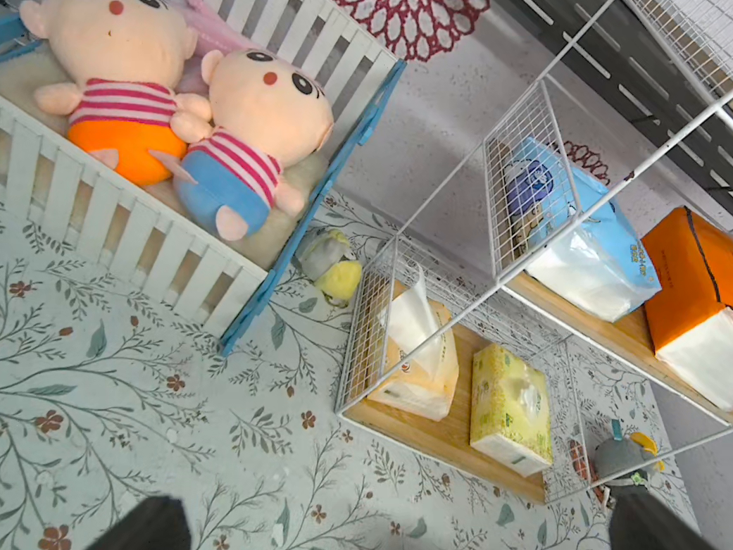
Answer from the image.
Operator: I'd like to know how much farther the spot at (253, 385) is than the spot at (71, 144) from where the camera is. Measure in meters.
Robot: 0.09 metres.
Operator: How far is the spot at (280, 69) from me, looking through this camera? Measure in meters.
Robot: 0.43 metres.
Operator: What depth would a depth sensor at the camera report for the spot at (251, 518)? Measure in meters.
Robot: 0.41 metres.
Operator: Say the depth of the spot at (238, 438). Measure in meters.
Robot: 0.43 metres.
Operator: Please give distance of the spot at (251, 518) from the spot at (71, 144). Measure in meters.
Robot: 0.31 metres.
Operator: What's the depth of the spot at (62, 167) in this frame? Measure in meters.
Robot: 0.38 metres.
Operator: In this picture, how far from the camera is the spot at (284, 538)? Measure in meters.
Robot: 0.41 metres.
